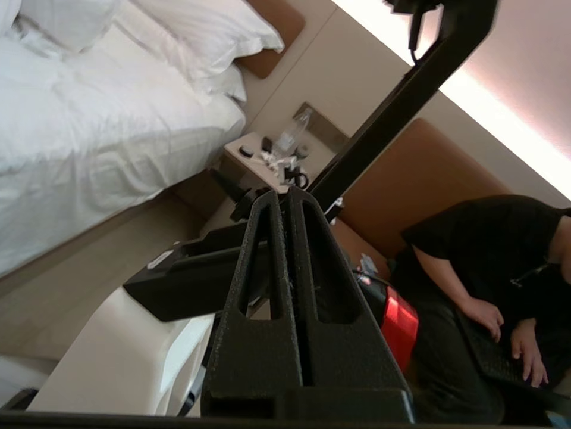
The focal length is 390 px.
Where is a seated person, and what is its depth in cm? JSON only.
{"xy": [498, 280], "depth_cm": 120.9}
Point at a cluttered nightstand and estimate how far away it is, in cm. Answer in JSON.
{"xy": [256, 158], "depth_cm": 148.3}
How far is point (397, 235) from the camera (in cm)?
161.3
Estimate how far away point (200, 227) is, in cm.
174.5
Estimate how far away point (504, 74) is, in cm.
142.6
